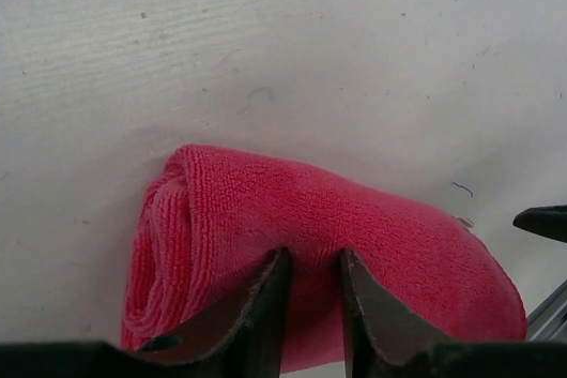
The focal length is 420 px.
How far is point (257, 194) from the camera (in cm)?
13.8
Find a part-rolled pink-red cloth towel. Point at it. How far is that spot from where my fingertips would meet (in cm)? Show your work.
Where the fingertips would meet: pixel (314, 254), depth ≈ 14.8 cm
Part-rolled pink-red cloth towel: pixel (221, 206), depth ≈ 13.1 cm
Forward = object depth - fingertip depth = 13.1 - 14.8 = -1.7 cm
Right of the fingertips ≈ -2.8 cm
Down from the fingertips ≈ -1.8 cm
Straight-line distance = √(forward² + right² + down²) = √((-1.7)² + (-2.8)² + (-1.8)²) = 3.7 cm
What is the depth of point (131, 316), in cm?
13.8
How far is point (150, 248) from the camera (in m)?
0.136
